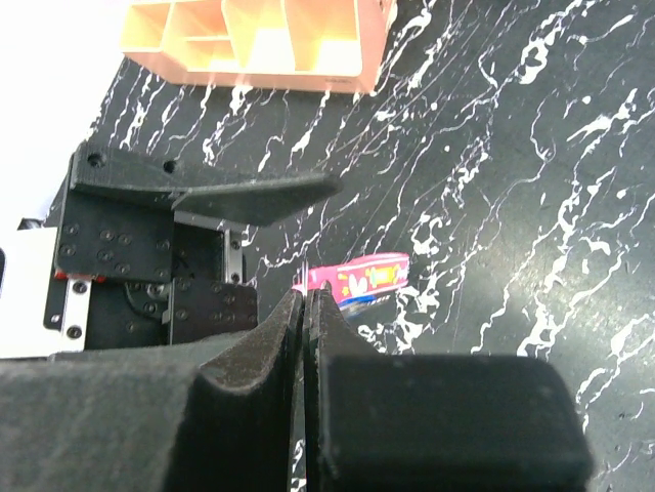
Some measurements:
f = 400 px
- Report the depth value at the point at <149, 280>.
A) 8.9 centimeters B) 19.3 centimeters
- B
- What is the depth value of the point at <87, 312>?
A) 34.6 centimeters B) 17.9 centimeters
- B
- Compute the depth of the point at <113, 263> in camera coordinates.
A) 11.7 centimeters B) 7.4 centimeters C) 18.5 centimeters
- C
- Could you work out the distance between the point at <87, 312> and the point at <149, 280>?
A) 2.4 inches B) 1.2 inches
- B
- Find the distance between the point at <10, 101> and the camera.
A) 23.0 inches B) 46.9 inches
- A
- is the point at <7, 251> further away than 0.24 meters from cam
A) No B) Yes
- A
